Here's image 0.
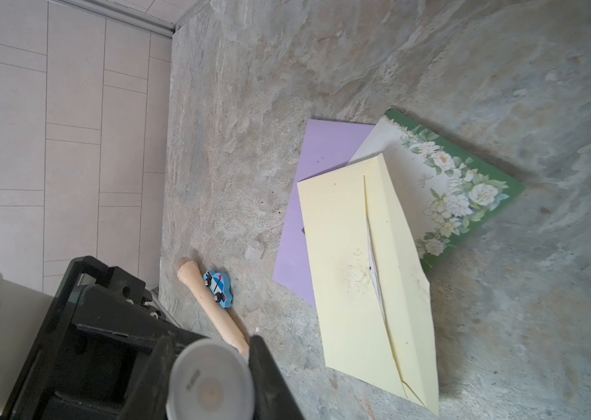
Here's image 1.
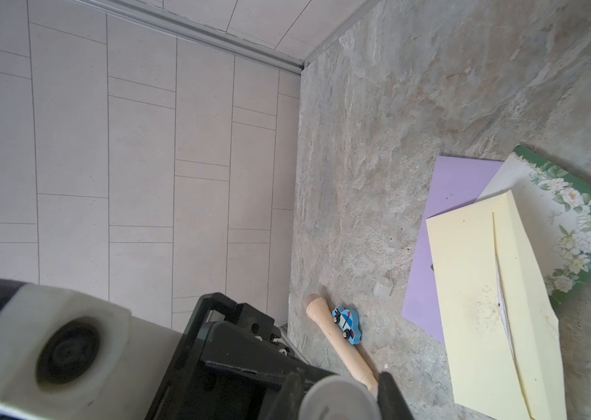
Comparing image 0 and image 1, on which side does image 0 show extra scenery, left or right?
right
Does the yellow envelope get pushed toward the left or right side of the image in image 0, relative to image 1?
left
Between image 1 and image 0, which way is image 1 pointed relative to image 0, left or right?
left
